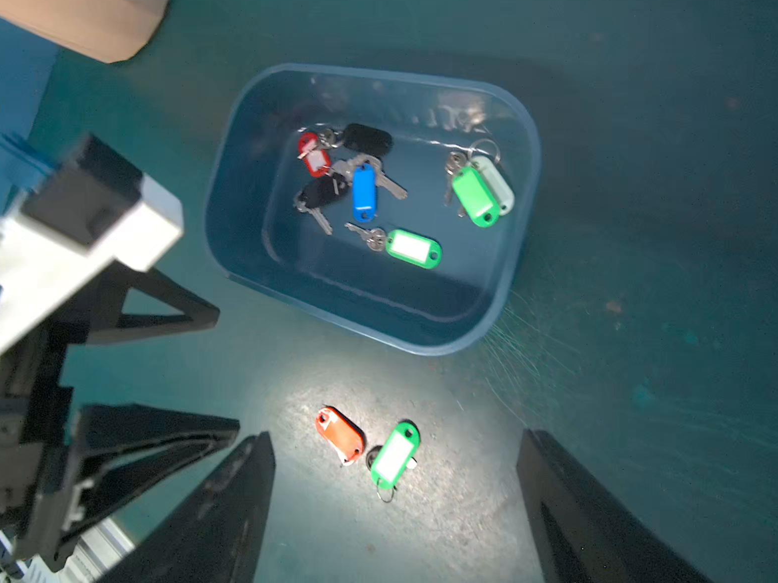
After rotating the image 180 degrees, would the lone green tag at pixel (412, 249) be shown lower than the orange-red tag at pixel (339, 434)?

yes

To keep clear of the orange-red tag at pixel (339, 434), which way should the gripper head, left or right, from the camera's view?

right

